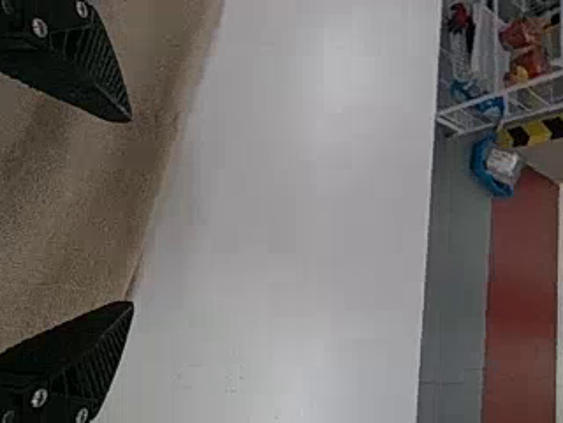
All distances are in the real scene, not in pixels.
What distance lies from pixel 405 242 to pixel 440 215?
1.554m

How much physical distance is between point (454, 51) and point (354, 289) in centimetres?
183.8

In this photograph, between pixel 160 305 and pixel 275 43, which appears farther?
pixel 275 43

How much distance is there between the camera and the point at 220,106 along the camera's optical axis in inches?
14.60

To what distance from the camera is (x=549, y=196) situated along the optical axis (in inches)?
102.15

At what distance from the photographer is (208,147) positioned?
0.360 metres

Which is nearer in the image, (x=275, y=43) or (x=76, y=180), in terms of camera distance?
(x=76, y=180)

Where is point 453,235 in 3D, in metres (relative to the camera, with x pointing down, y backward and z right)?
(0.122, -1.961, 0.882)

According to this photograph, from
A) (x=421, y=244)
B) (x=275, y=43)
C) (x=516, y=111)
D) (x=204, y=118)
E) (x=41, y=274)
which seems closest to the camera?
(x=41, y=274)

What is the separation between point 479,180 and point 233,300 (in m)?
2.127

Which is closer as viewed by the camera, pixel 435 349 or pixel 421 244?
pixel 421 244

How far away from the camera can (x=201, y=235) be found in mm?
350

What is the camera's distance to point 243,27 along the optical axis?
15.41 inches

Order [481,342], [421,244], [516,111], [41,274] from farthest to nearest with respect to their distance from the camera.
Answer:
[481,342] > [516,111] > [421,244] > [41,274]

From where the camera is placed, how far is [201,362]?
1.114 feet

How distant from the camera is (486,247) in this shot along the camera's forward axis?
2.121 metres

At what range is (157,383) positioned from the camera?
1.043ft

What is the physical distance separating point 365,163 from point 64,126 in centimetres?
32.6

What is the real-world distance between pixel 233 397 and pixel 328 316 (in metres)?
0.131

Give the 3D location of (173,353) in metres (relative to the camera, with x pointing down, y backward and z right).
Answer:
(0.122, -0.327, -0.093)

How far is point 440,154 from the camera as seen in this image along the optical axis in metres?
1.952

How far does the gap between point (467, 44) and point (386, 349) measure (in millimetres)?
1942

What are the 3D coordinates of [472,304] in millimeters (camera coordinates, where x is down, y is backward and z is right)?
(488, -2010, 1007)
